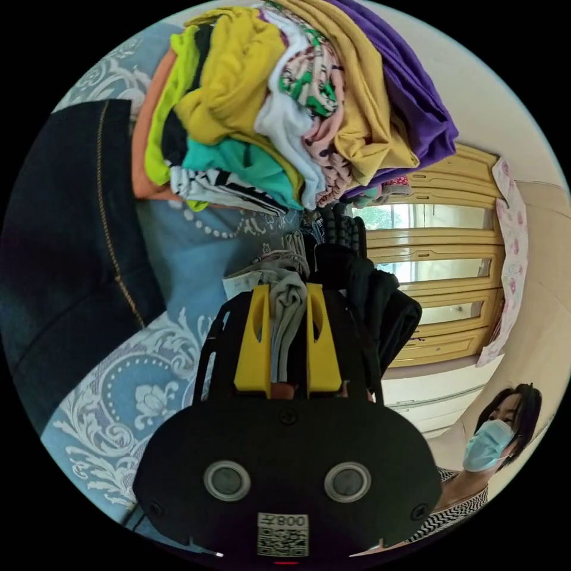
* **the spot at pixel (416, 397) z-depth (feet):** 6.0
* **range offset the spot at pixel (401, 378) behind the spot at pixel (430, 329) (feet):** 0.9
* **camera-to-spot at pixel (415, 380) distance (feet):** 5.4
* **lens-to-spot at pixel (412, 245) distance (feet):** 3.9
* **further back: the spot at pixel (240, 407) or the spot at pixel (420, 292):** spot at pixel (420, 292)
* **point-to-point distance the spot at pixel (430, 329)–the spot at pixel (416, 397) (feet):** 4.5
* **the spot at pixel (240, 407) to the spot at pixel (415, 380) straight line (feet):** 8.6
